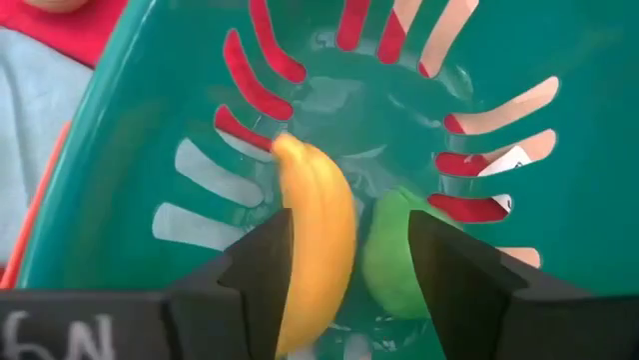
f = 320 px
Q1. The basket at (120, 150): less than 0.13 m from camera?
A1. Yes.

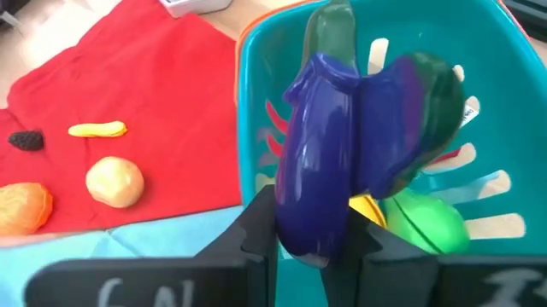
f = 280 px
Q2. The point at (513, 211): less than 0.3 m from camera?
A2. Yes.

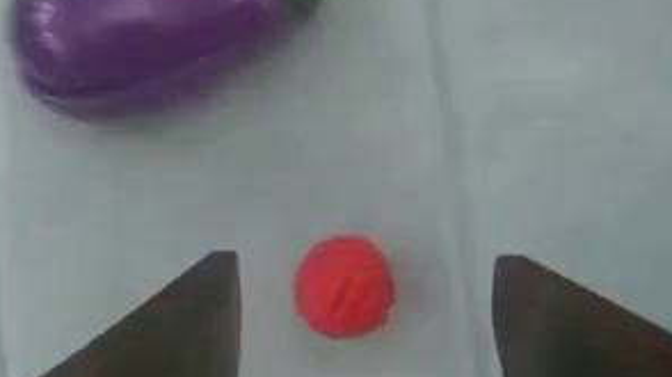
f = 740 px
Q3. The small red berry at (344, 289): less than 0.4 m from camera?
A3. Yes.

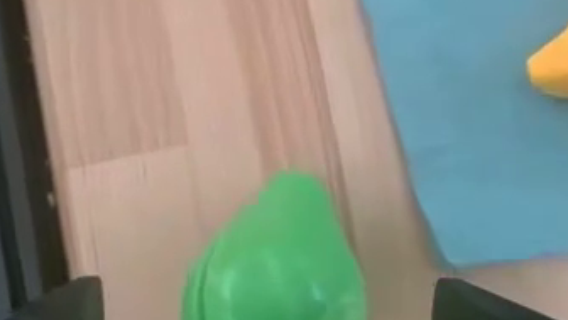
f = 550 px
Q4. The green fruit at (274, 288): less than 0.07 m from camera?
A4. No.

